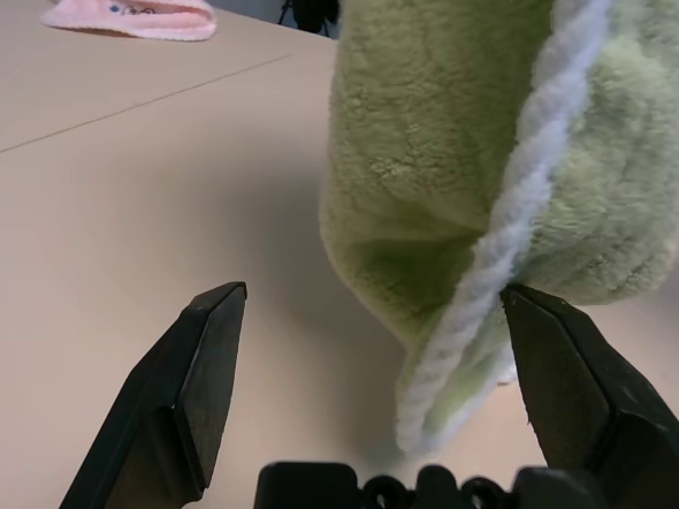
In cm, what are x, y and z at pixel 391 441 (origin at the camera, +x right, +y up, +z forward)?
(2.2, -7.8, 18.8)

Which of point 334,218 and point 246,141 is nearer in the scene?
point 334,218

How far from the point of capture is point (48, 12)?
61.2cm

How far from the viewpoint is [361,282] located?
0.520 ft

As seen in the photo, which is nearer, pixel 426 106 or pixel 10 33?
pixel 426 106

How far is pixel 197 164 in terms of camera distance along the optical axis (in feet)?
1.152

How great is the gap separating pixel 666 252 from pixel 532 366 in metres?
0.058

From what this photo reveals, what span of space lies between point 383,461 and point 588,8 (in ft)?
0.533

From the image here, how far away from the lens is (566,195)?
0.112 metres

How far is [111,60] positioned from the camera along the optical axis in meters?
0.519

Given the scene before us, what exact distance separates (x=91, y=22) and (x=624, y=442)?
29.22 inches

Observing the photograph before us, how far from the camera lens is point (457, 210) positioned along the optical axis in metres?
0.137

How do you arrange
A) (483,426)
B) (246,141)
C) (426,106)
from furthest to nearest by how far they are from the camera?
(246,141), (483,426), (426,106)

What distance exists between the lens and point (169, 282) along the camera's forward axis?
0.798 feet

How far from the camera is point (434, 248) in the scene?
0.152 meters

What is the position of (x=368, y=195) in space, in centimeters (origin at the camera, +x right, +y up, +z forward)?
(0.9, 1.9, 14.3)

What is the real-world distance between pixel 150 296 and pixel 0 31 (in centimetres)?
54.4

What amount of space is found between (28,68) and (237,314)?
0.503 metres

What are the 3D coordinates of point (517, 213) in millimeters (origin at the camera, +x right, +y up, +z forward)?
(43, 10, 109)

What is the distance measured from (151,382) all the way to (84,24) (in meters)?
0.691

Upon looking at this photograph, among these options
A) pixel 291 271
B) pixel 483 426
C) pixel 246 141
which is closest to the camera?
pixel 483 426

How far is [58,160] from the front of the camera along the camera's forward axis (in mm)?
326

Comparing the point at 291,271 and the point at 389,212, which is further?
the point at 291,271
